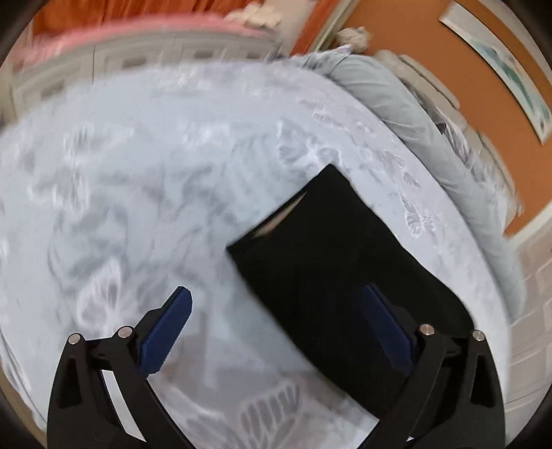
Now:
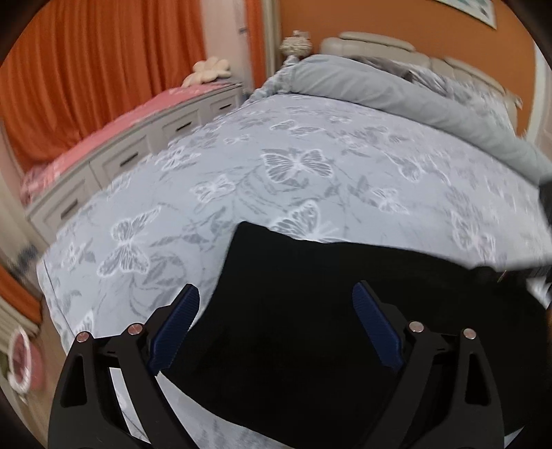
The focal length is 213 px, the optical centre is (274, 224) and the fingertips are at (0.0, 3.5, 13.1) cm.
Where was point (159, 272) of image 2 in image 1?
[95, 223]
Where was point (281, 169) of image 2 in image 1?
[293, 152]
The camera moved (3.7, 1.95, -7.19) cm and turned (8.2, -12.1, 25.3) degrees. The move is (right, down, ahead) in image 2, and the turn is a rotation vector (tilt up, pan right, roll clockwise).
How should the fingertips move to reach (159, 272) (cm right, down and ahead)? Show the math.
In image 1: (95, 223)
Lens distortion: too large to triangulate
Depth ≈ 22.3 cm
Right of the camera ≈ -13.7 cm
Down from the camera ≈ 5.7 cm
From the fingertips = (right, down, depth) − fingertips = (-13.7, 5.7, 22.3) − (0.0, 3.5, 13.1) = (-13.7, 2.2, 9.2) cm
Would closing now pinch that exact spot? no
